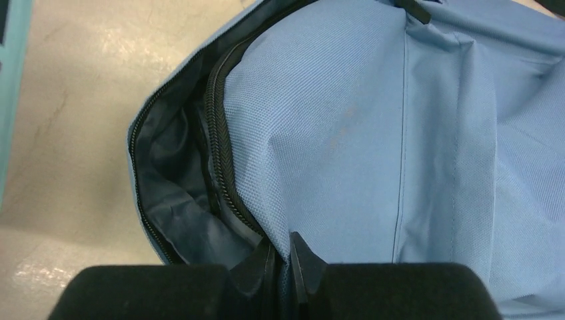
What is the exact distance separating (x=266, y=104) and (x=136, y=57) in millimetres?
176

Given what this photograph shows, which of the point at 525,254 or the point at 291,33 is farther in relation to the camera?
the point at 525,254

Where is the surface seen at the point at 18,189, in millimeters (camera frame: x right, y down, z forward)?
(-199, 19, 211)

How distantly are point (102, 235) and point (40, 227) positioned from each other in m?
0.042

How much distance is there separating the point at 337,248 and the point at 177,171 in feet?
0.407

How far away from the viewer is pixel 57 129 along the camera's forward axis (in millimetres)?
222

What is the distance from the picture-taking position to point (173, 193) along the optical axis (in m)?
0.178

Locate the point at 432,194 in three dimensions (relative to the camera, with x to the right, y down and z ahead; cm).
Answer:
(11.0, 2.3, 21.8)

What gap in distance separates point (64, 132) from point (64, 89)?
0.113 ft

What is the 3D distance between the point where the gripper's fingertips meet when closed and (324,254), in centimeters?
7.5

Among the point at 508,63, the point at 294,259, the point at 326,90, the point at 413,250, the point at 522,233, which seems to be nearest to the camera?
the point at 294,259

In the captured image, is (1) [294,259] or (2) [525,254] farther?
(2) [525,254]

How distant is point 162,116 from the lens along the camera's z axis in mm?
155

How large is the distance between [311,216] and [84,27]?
237 millimetres

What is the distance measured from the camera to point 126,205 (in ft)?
0.758

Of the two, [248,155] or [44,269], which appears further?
[44,269]

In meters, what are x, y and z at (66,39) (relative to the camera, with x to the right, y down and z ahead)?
(-0.176, -0.100, 0.228)

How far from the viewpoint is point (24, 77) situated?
21.8 cm

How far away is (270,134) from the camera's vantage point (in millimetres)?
124

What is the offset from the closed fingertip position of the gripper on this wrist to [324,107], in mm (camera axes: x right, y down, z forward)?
(23, -66, 12)

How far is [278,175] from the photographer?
124 millimetres

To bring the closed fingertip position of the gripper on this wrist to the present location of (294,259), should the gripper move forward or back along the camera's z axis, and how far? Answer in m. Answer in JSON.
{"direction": "back", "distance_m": 0.049}

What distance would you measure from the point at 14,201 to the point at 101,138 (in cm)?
7.3

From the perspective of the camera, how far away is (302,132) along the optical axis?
14.3 cm

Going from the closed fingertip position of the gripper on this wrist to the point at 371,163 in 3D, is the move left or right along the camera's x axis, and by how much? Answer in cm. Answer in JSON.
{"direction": "right", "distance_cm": 6.7}

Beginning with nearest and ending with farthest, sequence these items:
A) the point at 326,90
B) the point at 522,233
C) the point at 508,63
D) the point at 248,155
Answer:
the point at 248,155
the point at 326,90
the point at 522,233
the point at 508,63

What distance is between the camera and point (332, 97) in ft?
0.538
